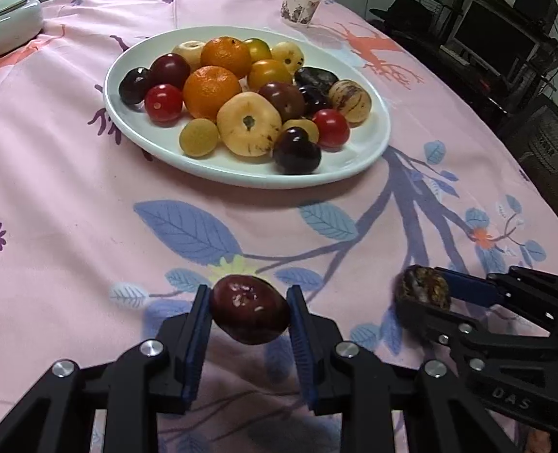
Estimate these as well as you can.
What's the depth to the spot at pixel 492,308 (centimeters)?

19.3cm

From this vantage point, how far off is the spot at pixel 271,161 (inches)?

8.5in

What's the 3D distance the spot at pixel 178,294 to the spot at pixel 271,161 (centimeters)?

11.8cm

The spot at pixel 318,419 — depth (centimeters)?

13.0cm

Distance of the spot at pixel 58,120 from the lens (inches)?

8.0in

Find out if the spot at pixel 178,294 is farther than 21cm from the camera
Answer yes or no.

no

